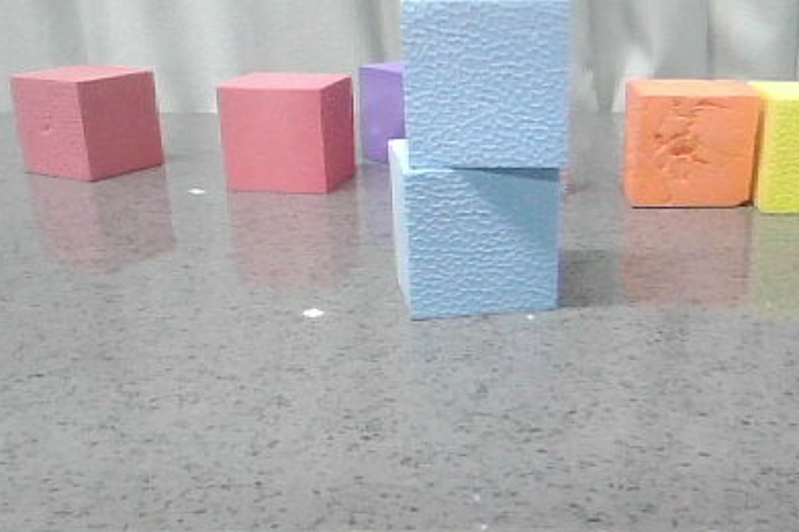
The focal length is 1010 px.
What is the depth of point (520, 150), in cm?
36.7
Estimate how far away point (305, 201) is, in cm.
58.2
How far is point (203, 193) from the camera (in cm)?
88.7
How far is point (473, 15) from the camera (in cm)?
35.0
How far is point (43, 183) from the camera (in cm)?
63.2
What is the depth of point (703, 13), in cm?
81.7
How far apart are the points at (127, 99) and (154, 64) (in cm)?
24.0
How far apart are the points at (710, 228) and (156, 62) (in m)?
0.52
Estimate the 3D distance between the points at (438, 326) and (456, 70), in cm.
9.6
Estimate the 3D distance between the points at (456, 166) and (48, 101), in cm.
35.6
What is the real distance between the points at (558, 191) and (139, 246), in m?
0.37
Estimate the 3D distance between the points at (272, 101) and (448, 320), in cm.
24.2
